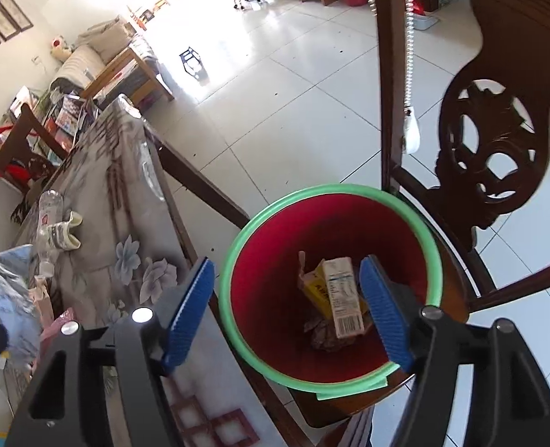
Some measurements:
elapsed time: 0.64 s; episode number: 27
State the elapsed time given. 0.64 s
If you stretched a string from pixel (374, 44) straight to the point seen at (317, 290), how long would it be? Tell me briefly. Straight line: 159.5 cm.
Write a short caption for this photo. Gripper above a round red container
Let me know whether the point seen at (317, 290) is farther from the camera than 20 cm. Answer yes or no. yes
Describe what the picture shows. A gripper with blue-tipped fingers hovers over a round, green-rimmed container with a red inside that holds a small box and some packaging, beside a table with a floral covering and a carved wooden chair on a tiled floor.
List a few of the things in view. Gripper fingers, round container, table, carved wooden chair, tiled floor
